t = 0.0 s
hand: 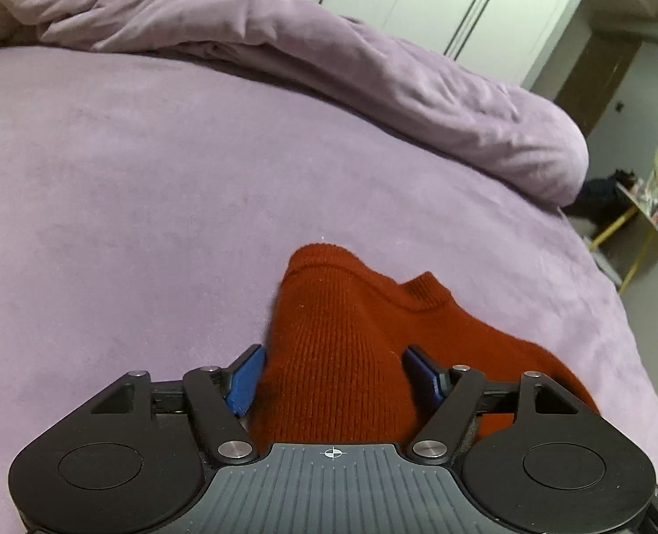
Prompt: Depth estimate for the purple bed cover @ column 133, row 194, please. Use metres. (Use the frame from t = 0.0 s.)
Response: 0.204 meters

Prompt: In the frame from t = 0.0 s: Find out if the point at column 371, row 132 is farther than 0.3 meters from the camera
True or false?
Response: True

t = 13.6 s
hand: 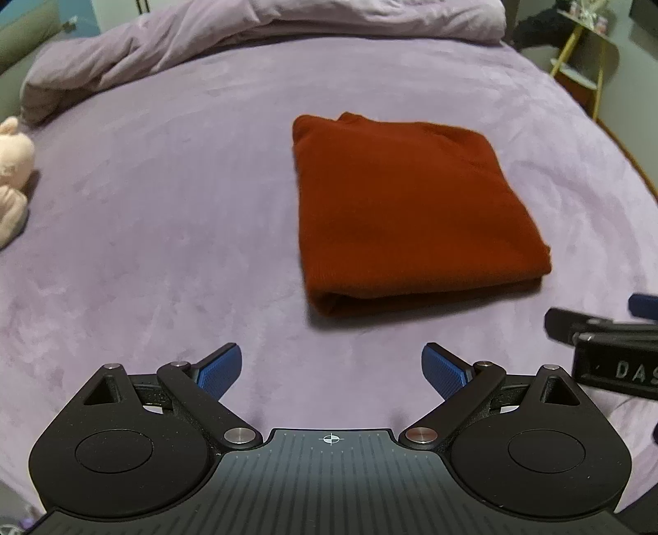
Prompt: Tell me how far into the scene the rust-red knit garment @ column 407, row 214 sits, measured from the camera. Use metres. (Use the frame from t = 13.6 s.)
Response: 0.248 meters

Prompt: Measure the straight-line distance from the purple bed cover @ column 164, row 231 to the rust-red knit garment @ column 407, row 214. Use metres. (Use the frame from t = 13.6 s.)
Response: 0.265 meters

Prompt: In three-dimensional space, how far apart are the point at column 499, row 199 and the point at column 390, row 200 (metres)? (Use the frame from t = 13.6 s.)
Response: 0.109 meters

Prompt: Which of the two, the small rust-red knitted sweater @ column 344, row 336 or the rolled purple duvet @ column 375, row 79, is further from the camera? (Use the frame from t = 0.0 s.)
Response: The rolled purple duvet

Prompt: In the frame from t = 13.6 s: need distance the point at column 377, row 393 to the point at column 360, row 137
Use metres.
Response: 0.255 meters

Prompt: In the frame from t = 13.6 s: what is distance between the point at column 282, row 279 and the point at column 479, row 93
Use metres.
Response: 0.525 meters

